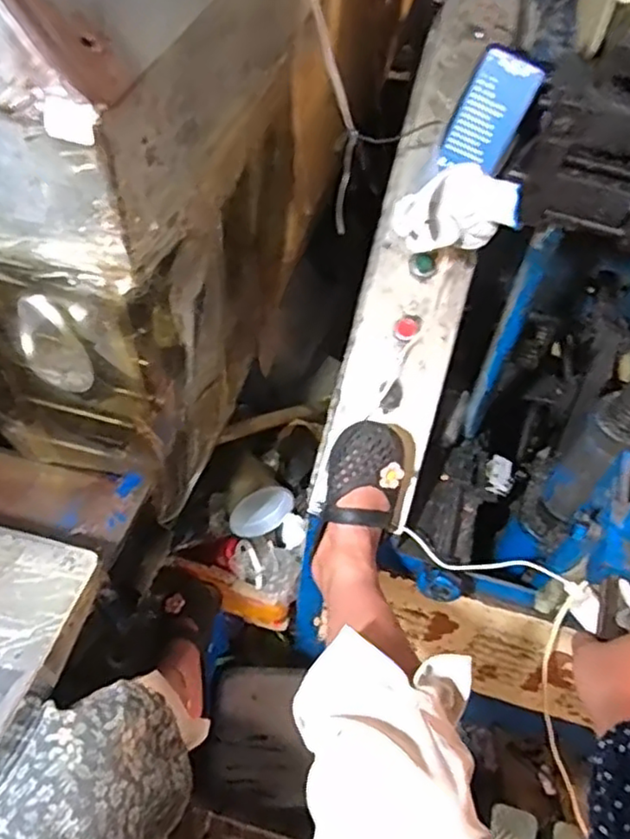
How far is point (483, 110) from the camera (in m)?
0.783
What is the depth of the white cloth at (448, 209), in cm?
73.2
